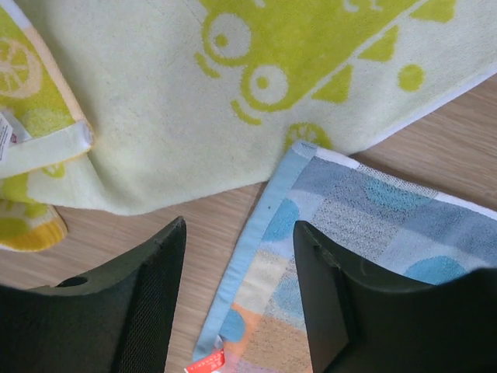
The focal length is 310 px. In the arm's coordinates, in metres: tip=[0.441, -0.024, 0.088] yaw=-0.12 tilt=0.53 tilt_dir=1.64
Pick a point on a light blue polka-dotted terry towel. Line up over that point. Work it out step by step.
Light blue polka-dotted terry towel: pixel (430, 236)
Spot straight below the gripper: (254, 178)
Gap right in the image ≈ 0.128 m
Gap up in the image ≈ -0.038 m
Image right, in the arm's axes = (cos(yaw), sin(yaw)) = (cos(-0.12), sin(-0.12)) = (0.993, -0.120)
Image up, in the arm's axes = (-sin(yaw), cos(yaw)) = (0.120, 0.993)
Move = gap right × image right + gap up × image up = 0.128 × (0.993, -0.120) + (-0.038) × (0.120, 0.993) = (0.123, -0.053) m
New position = tip + move = (0.441, -0.024) + (0.123, -0.053) = (0.564, -0.077) m
Length of the move = √(0.123² + (-0.053)²) = 0.134 m
Already lined up (within 0.02 m)? 0.134 ≥ 0.02, so no
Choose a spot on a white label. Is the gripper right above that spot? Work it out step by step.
White label: pixel (5, 128)
Spot straight below the gripper: (254, 178)
Gap right in the image ≈ -0.167 m
Gap up in the image ≈ 0.035 m
Image right, in the arm's axes = (cos(yaw), sin(yaw)) = (cos(-0.12), sin(-0.12)) = (0.993, -0.120)
Image up, in the arm's axes = (-sin(yaw), cos(yaw)) = (0.120, 0.993)
Move = gap right × image right + gap up × image up = -0.167 × (0.993, -0.120) + 0.035 × (0.120, 0.993) = (-0.162, 0.055) m
New position = tip + move = (0.441, -0.024) + (-0.162, 0.055) = (0.279, 0.031) m
Length of the move = √((-0.162)² + 0.055²) = 0.171 m
Lined up (within 0.02 m)? 0.171 ≥ 0.02, so no
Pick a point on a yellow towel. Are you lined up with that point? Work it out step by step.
Yellow towel: pixel (47, 131)
Spot straight below the gripper: (254, 178)
Gap right in the image ≈ -0.138 m
Gap up in the image ≈ 0.034 m
Image right, in the arm's axes = (cos(yaw), sin(yaw)) = (cos(-0.12), sin(-0.12)) = (0.993, -0.120)
Image up, in the arm's axes = (-sin(yaw), cos(yaw)) = (0.120, 0.993)
Move = gap right × image right + gap up × image up = -0.138 × (0.993, -0.120) + 0.034 × (0.120, 0.993) = (-0.133, 0.050) m
New position = tip + move = (0.441, -0.024) + (-0.133, 0.050) = (0.308, 0.026) m
Length of the move = √((-0.133)² + 0.050²) = 0.142 m
Lined up (within 0.02 m)? 0.142 ≥ 0.02, so no
